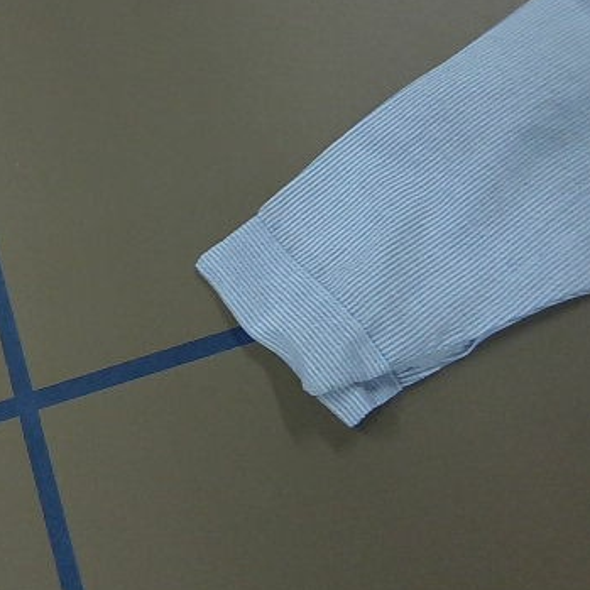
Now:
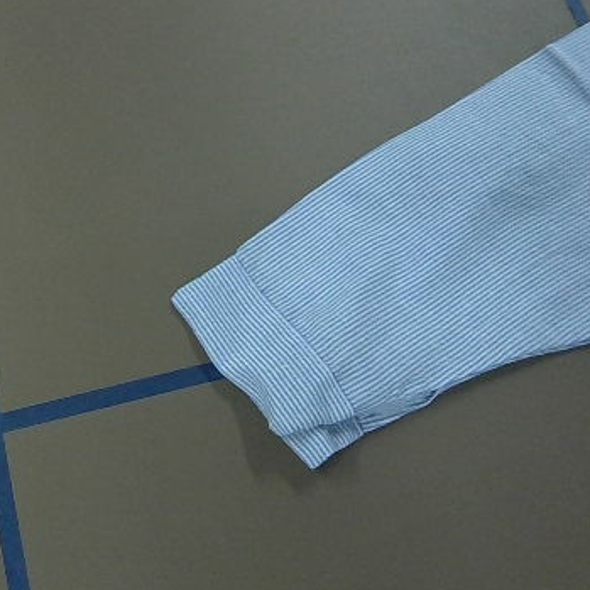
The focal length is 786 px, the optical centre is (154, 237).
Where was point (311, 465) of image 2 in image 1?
[350, 424]
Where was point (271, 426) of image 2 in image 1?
[305, 387]
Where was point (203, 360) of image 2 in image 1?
[232, 325]
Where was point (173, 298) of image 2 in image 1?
[197, 264]
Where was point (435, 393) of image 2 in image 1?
[474, 341]
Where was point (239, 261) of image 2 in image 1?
[261, 221]
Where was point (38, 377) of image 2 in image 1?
[68, 354]
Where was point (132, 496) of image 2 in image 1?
[170, 464]
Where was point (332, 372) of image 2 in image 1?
[364, 328]
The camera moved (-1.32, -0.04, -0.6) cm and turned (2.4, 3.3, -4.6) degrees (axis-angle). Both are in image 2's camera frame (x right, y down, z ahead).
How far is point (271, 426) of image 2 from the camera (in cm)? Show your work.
Same point in image 1: (305, 387)
Lens distortion: small
Without the rotation = (305, 387) rotated by (-2.4, -3.3, 4.6) degrees = (246, 430)
Disparity in x = 246 − 271 = -25 px
Pixels from centre = 246 − 154 = 92 px
Depth = (focal length × move right − pixels from centre × move ahead) ÷ disparity = (786 × (-1.32) − 92 × (-0.6)) ÷ (-25) = (-1037.52 − (-55.2)) ÷ (-25) = -982.32 ÷ (-25) = 39.3 cm
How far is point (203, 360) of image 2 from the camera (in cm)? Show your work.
Same point in image 1: (232, 325)
Lens distortion: small
Without the rotation = (232, 325) rotated by (-2.4, -3.3, 4.6) degrees = (178, 362)
Disparity in x = 178 − 203 = -25 px
Pixels from centre = 178 − 154 = 24 px
Depth = (focal length × move right − pixels from centre × move ahead) ÷ disparity = (786 × (-1.32) − 24 × (-0.6)) ÷ (-25) = (-1037.52 − (-14.4)) ÷ (-25) = -1023.12 ÷ (-25) = 40.9 cm
